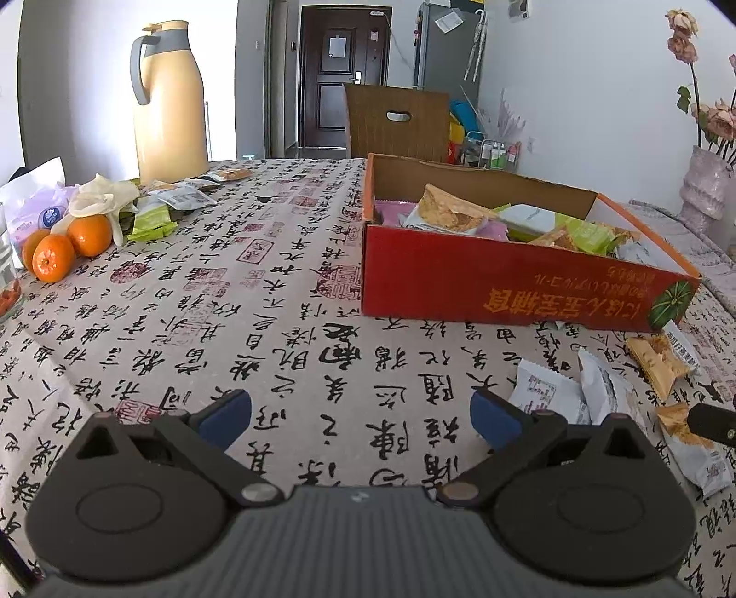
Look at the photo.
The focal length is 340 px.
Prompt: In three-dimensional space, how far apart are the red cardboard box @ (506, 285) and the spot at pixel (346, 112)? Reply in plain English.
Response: It's about 1012mm.

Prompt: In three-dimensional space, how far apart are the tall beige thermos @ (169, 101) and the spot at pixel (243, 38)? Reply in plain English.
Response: It's about 2473mm.

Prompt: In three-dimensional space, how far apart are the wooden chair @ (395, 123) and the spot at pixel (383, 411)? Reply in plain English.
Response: It's about 1124mm.

